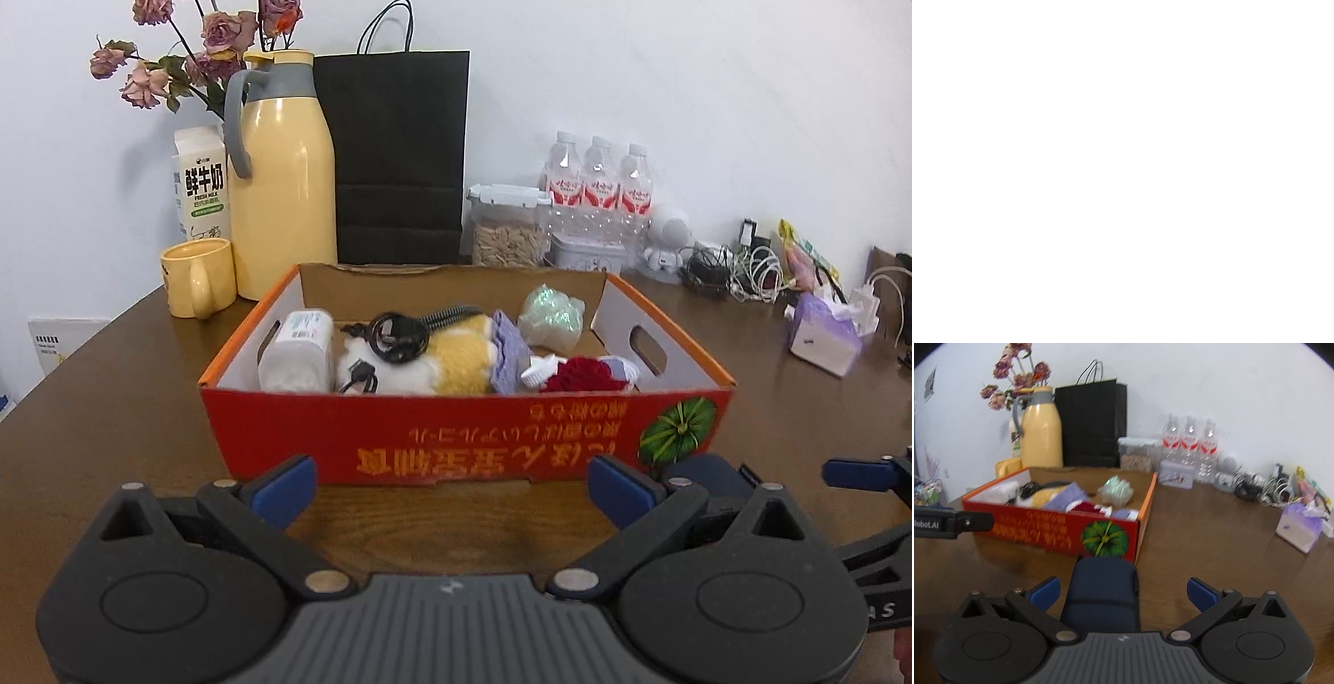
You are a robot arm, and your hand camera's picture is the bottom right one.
The spot at (1229, 673) appears at a camera distance of 3.6 centimeters.
Of the spot at (1161, 627) and the worktop located at (1203, 540), the one in front from the camera's view is the spot at (1161, 627).
Between the spot at (1236, 419) and the spot at (1022, 653), the object deeper in the scene is the spot at (1236, 419).
The spot at (1287, 516) has a depth from the camera of 30.6 centimeters.
In this image, the depth of the spot at (972, 464) is roughly 95.7 centimeters.
The estimated depth of the spot at (1218, 466) from the camera is 56.8 centimeters.
The vector from the spot at (972, 464) to the worktop located at (1203, 540) has a length of 140.4 centimeters.
